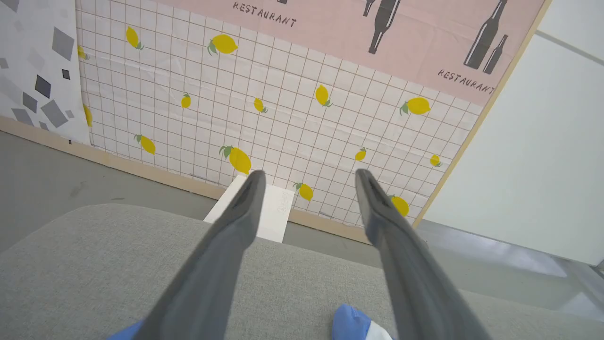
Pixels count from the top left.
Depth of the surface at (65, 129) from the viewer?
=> 84 centimetres
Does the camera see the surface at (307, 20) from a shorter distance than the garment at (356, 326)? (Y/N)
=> N
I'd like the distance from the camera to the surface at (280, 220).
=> 71 centimetres
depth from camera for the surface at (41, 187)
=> 74 centimetres
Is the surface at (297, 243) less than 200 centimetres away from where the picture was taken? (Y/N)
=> Y
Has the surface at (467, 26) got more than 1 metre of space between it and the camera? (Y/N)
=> N
